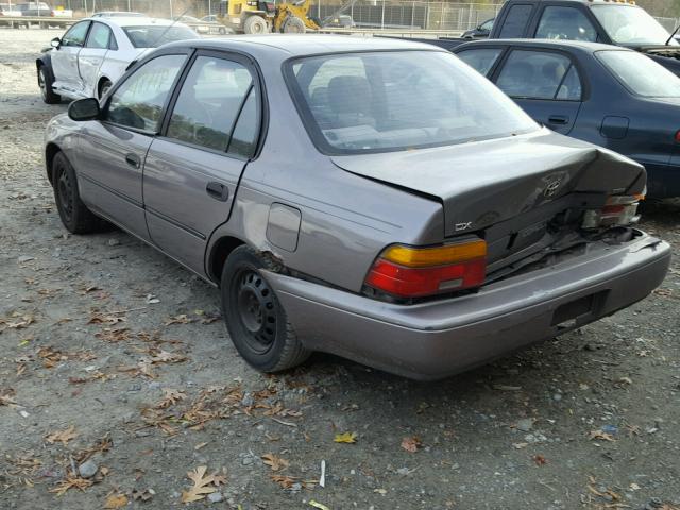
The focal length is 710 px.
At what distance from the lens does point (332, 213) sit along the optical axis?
308 cm

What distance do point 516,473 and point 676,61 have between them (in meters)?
6.57

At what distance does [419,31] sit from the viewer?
43.0 m

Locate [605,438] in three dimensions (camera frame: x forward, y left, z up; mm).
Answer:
(3230, -1206, -834)

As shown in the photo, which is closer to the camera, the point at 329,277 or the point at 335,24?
the point at 329,277

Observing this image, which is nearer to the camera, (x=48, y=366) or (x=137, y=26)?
(x=48, y=366)

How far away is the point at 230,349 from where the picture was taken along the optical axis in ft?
13.4

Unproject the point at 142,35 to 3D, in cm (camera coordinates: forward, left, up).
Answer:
(1124, 312, 347)

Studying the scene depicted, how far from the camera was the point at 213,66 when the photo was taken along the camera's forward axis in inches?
164

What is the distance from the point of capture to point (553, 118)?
655 cm

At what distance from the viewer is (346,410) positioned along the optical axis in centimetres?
345

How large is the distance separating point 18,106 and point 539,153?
12559 millimetres

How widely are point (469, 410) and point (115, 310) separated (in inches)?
94.5

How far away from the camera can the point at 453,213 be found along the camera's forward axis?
2832 millimetres

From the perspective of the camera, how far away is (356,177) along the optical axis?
3117 mm

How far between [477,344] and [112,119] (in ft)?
10.9

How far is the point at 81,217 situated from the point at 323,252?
3420 millimetres

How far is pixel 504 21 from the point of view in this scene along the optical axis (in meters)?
9.41

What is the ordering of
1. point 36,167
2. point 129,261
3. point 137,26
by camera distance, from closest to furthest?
point 129,261, point 36,167, point 137,26

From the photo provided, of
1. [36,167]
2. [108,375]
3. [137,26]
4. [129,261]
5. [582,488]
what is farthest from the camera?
[137,26]

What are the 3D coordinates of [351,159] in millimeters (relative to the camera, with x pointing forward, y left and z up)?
(3275, -51, 438)

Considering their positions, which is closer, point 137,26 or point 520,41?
point 520,41

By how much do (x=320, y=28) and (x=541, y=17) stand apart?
21.9 metres
